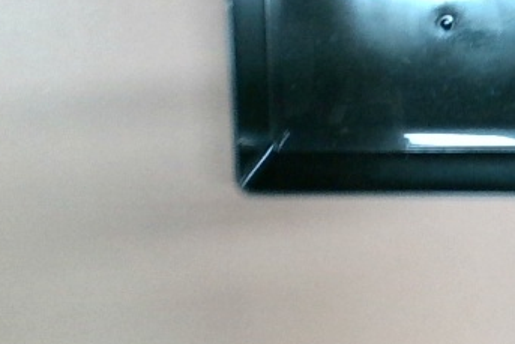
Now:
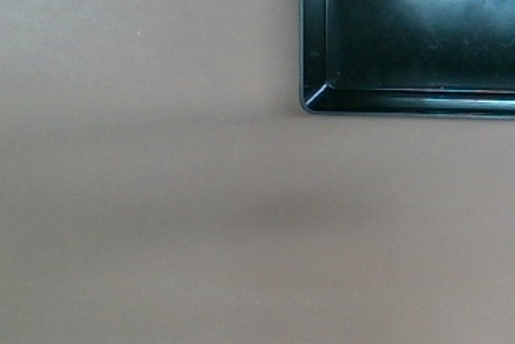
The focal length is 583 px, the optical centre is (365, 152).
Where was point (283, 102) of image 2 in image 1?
[221, 167]
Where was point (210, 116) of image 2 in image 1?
[137, 184]
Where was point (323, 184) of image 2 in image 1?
[272, 259]
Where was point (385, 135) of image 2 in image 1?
[342, 203]
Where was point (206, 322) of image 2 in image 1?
out of view
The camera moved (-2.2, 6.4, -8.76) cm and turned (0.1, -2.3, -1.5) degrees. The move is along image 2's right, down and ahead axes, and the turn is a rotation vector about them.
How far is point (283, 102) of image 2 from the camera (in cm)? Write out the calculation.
Match in image 1: (221, 167)
Lens distortion: small
With the camera's turn undone = (221, 167) rotated by (-0.1, 2.3, 1.5) degrees = (245, 164)
Disparity in y = 164 - 102 = 62 px
Pixels from centre = 164 - 152 = 12 px
Depth = (focal length * move down - pixels from centre * move ahead) / disparity = (583 * 6.4 - 12 * (-8.76)) / 62 = (3731.2 - (-105.12)) / 62 = 3836.32 / 62 = 61.9 cm
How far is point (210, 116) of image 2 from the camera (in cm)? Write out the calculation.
Match in image 1: (137, 184)
Lens distortion: small
With the camera's turn undone = (137, 184) rotated by (-0.1, 2.3, 1.5) degrees = (163, 179)
Disparity in y = 179 - 116 = 63 px
Pixels from centre = 179 - 152 = 27 px
Depth = (focal length * move down - pixels from centre * move ahead) / disparity = (583 * 6.4 - 27 * (-8.76)) / 63 = (3731.2 - (-236.52)) / 63 = 3967.72 / 63 = 63.0 cm
